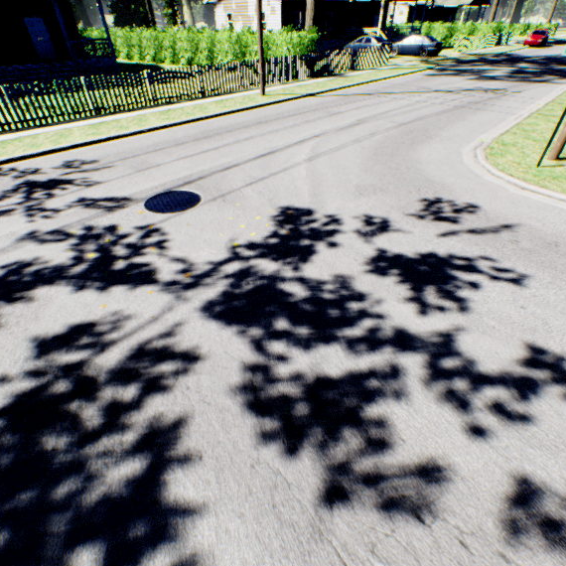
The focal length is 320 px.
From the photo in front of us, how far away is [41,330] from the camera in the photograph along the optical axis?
12.4 ft

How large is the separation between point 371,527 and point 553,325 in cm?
323

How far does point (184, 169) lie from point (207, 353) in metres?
5.97

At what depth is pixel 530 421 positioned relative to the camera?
9.40 feet

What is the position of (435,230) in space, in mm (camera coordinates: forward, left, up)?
(5471, -2611, 888)

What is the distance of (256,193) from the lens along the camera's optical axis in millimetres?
6775

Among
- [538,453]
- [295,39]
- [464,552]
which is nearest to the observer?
[464,552]

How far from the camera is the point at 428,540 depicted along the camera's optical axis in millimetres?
2210

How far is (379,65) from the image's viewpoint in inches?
963

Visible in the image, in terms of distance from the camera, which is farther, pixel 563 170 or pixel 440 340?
pixel 563 170

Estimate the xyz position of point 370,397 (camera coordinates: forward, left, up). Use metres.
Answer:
(3.05, -0.85, -1.11)

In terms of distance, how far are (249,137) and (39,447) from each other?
31.4ft

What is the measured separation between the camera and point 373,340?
3.60 metres

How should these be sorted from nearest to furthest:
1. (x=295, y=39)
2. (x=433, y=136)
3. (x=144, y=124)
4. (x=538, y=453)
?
(x=538, y=453)
(x=433, y=136)
(x=144, y=124)
(x=295, y=39)

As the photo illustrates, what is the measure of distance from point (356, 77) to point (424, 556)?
22.8 m

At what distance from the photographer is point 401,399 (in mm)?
3040

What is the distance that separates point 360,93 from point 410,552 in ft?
59.2

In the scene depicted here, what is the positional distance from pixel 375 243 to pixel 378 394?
2.77 metres

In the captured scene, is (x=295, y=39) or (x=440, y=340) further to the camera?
(x=295, y=39)

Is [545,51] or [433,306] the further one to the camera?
[545,51]

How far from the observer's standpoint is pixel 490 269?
15.2 ft

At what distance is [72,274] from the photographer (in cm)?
461

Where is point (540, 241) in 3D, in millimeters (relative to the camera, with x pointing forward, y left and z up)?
(5197, -4191, 665)
